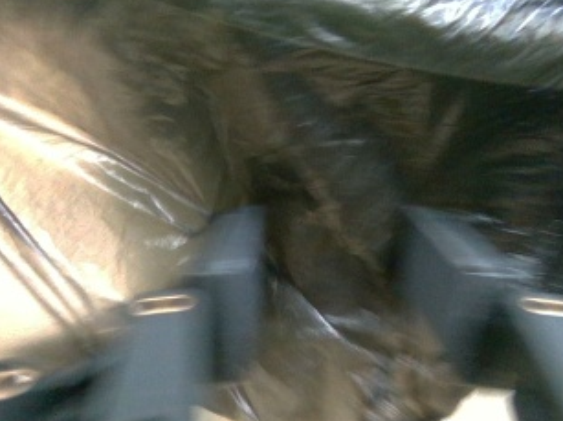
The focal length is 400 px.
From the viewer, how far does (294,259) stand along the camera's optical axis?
104mm

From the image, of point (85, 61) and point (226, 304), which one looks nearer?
point (226, 304)

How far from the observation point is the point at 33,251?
0.386 feet

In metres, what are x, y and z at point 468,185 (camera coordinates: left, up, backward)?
(-0.044, 0.006, -0.092)

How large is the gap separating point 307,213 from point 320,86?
0.030 metres

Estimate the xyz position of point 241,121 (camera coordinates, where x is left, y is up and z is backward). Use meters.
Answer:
(0.009, 0.021, -0.094)

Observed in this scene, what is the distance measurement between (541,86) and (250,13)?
0.062 metres

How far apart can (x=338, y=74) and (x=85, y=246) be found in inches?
3.34

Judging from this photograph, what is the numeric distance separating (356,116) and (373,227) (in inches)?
1.06

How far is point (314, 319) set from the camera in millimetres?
110

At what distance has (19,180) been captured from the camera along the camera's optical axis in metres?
0.113

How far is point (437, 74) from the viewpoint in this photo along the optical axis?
81 millimetres

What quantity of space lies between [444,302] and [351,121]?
0.043m

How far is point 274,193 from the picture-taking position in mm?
99

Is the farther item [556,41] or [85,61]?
[85,61]

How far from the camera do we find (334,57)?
0.083 meters

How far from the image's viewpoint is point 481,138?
0.086 m

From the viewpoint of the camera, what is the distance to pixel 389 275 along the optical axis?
99 millimetres

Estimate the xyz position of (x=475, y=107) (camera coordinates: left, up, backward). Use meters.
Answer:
(-0.041, 0.022, -0.083)

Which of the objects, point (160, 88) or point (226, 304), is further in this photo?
point (160, 88)

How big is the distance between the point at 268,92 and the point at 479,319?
6.2 centimetres
